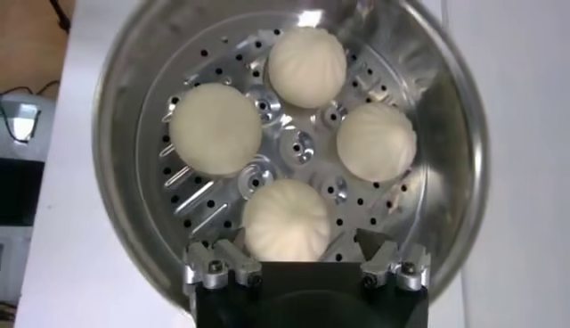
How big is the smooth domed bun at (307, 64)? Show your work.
Actual size ≈ 6.9 cm
Edges: (307, 28), (307, 107)
Size in the image = 107 - 28 = 79 px
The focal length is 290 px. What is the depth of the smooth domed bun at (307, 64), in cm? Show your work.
Depth = focal length * actual size / size in the image = 290 * 6.9 / 79 = 25.3 cm
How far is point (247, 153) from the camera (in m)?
0.234
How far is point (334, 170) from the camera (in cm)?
27.6
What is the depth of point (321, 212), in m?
0.232
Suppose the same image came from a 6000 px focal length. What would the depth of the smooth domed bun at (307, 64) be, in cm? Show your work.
Depth = focal length * actual size / size in the image = 6000 * 6.9 / 79 = 524.1 cm
